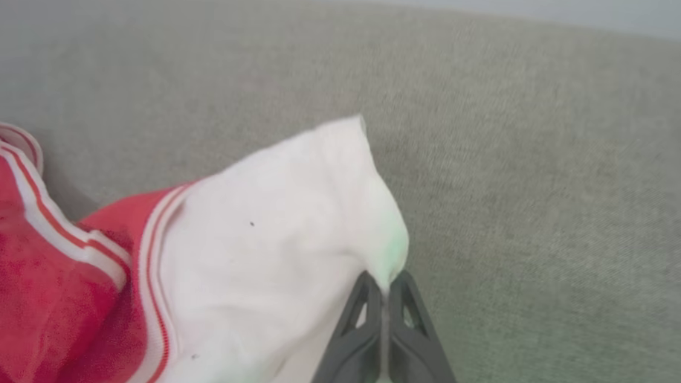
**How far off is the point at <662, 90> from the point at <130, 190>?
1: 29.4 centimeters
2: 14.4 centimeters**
1: 29.4 centimeters

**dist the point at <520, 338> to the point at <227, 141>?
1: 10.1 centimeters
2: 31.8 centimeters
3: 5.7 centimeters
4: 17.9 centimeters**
4: 17.9 centimeters

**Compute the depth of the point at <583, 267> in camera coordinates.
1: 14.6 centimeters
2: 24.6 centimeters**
1: 14.6 centimeters

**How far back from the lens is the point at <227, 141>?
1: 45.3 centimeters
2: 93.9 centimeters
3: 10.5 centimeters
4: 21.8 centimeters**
4: 21.8 centimeters

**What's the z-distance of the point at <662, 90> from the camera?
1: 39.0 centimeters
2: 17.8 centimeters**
2: 17.8 centimeters

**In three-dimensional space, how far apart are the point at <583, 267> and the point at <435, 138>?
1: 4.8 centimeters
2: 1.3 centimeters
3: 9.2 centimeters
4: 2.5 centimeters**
3: 9.2 centimeters

